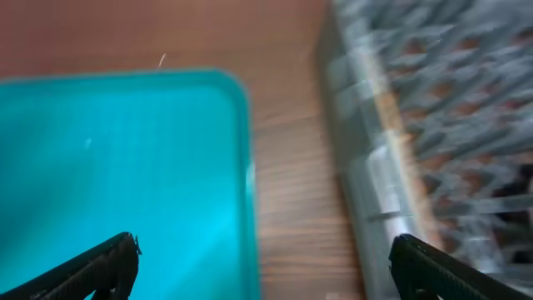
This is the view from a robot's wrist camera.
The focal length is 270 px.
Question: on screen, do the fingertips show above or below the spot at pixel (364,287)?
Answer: Above.

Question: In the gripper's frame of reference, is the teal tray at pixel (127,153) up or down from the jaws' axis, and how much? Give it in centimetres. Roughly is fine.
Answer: 5 cm down.

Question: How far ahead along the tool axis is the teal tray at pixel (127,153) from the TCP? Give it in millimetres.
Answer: About 182 mm.

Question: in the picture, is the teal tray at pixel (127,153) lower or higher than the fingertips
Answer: Higher.

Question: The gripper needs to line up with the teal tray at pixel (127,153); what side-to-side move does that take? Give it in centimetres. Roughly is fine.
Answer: 15 cm left.

